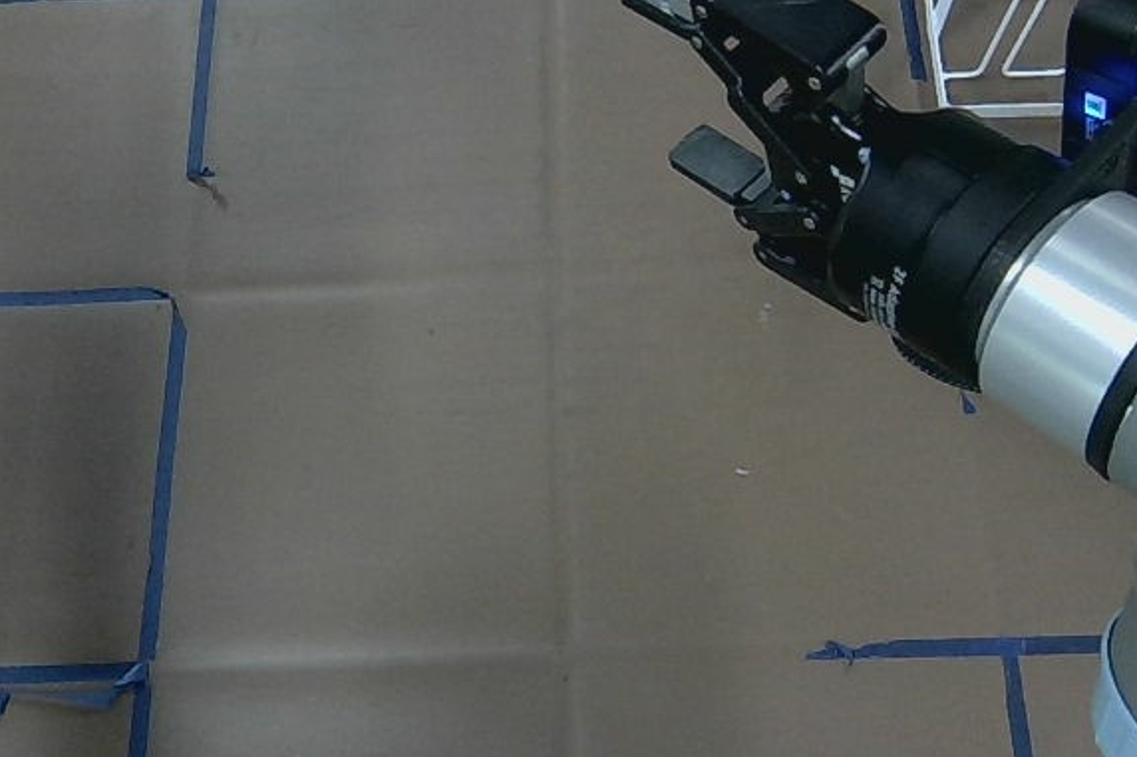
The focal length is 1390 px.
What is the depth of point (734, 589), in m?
0.797
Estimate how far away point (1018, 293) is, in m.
0.402
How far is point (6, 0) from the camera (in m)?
0.998
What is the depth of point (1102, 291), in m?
0.389
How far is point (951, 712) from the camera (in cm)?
76.5
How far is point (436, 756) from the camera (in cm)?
77.0
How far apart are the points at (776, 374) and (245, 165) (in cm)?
37.8
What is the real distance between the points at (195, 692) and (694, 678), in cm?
28.3
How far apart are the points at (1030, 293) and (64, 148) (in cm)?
72.3
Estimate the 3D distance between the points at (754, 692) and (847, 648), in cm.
5.8
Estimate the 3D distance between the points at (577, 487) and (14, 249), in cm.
40.3
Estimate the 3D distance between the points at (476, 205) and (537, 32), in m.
0.139
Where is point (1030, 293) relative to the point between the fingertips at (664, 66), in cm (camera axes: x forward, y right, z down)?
-13.5, 9.2, 8.8
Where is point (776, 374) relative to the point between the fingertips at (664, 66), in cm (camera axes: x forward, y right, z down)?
31.2, 9.8, 13.6
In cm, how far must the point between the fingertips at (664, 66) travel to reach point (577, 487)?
35.7
